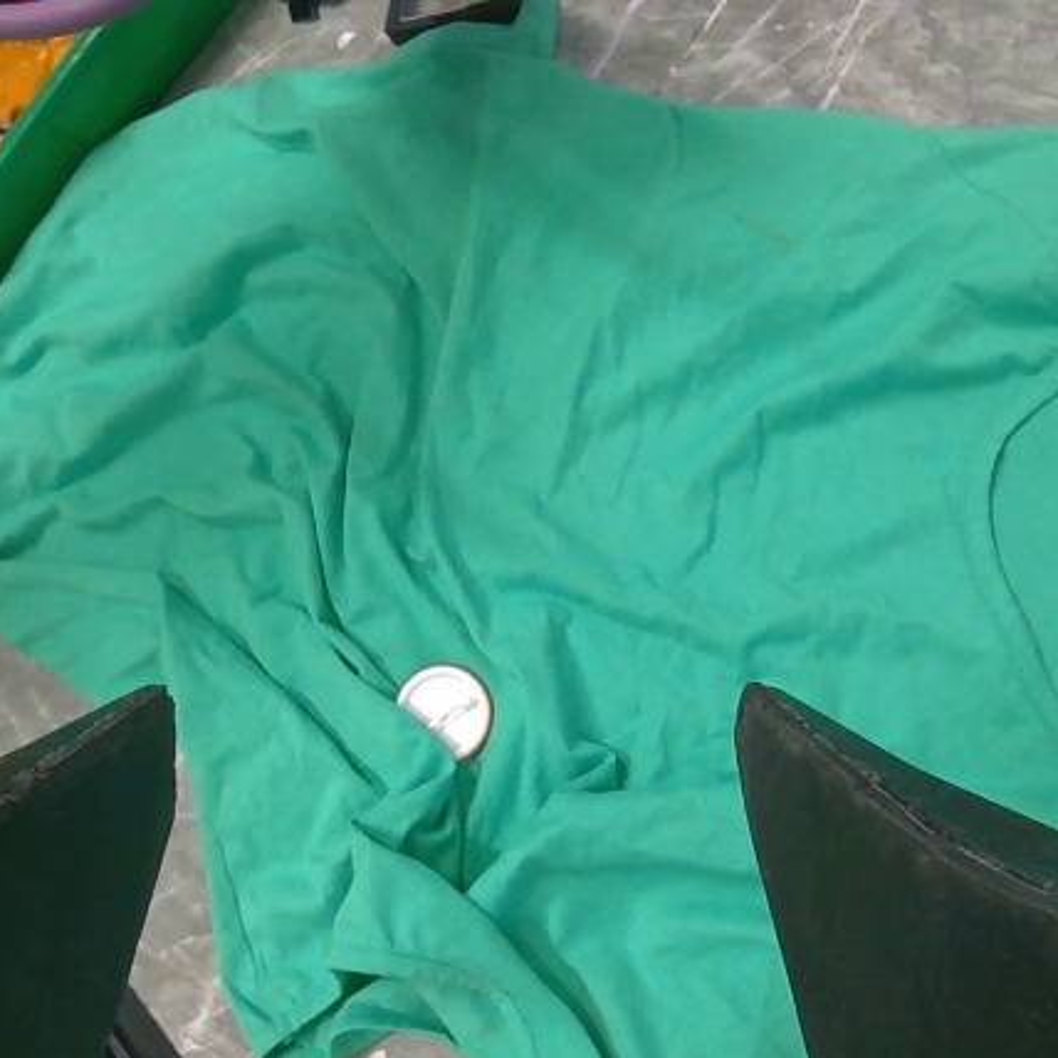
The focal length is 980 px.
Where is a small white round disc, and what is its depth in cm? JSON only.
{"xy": [446, 698], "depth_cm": 41.3}
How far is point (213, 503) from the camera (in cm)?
47.4
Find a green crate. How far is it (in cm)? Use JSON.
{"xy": [114, 75], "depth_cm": 52.3}
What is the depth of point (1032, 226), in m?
0.347
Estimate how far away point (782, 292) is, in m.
0.386
